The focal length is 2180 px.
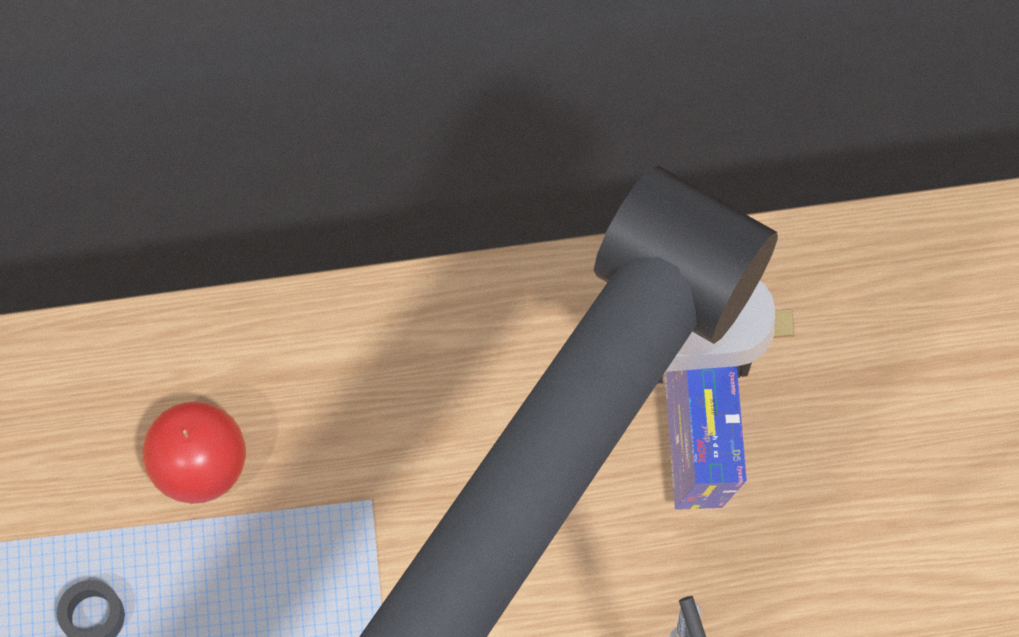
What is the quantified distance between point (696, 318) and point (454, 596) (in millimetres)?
229

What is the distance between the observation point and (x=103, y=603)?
1651 mm

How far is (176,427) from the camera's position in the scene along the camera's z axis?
64.24 inches

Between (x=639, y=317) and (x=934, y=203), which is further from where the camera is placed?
(x=934, y=203)

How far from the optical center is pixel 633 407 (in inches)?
49.21

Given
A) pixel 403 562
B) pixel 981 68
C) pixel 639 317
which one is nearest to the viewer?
pixel 639 317

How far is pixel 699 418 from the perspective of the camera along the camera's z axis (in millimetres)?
1555

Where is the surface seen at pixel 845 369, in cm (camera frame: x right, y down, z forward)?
(26.4, 4.0, 171.5)

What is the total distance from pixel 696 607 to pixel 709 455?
321mm

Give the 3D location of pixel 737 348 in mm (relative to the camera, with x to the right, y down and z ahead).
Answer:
(149, 20, 1424)

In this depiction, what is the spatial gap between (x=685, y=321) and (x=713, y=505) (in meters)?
0.38

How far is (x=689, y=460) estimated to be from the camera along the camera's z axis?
1.56 m

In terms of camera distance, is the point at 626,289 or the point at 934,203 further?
the point at 934,203

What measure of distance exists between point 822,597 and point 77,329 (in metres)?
0.62

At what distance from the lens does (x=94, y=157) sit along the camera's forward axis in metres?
1.98

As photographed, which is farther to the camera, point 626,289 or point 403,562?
point 403,562

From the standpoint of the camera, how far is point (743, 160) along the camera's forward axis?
216.8cm

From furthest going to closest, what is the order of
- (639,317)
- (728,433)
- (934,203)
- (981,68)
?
(981,68)
(934,203)
(728,433)
(639,317)

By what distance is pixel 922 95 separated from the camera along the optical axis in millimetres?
2093

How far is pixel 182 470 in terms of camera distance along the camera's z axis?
162.4 cm

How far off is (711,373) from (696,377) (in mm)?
11

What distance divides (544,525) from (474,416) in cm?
50.0

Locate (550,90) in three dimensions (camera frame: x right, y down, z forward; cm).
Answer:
(3.7, -20.7, 198.1)
